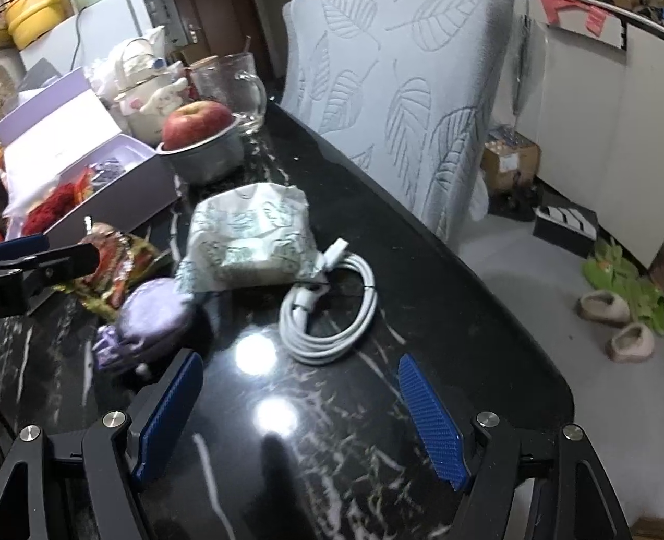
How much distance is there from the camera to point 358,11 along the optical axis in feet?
1.29

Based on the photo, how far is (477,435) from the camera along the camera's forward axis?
0.241 feet

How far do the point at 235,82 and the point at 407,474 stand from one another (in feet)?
1.38

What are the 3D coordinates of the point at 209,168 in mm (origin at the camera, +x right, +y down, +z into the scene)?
(-120, -102, 293)

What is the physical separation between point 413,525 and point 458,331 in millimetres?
105

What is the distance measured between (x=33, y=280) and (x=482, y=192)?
149.8 cm

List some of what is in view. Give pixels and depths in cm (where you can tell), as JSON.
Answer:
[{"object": "white bag", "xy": [251, 238], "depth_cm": 18.8}, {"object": "pouch", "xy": [152, 322], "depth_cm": 16.1}, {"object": "snack packet", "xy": [120, 264], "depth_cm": 20.6}, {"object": "coiled white cable", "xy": [334, 311]}]

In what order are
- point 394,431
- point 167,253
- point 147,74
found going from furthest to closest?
point 147,74 → point 167,253 → point 394,431

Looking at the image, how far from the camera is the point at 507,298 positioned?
101.5 cm

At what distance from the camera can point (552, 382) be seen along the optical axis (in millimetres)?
136

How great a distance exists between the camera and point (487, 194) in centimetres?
135.2

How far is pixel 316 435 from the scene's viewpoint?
0.14m

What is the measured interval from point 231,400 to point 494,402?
0.14 m

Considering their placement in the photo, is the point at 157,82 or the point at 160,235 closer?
the point at 160,235

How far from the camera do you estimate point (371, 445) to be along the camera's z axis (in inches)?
5.24

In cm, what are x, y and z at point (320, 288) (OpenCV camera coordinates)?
(-0.7, 1.1, 18.9)

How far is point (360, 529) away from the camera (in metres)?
0.11

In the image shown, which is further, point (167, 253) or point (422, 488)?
point (167, 253)
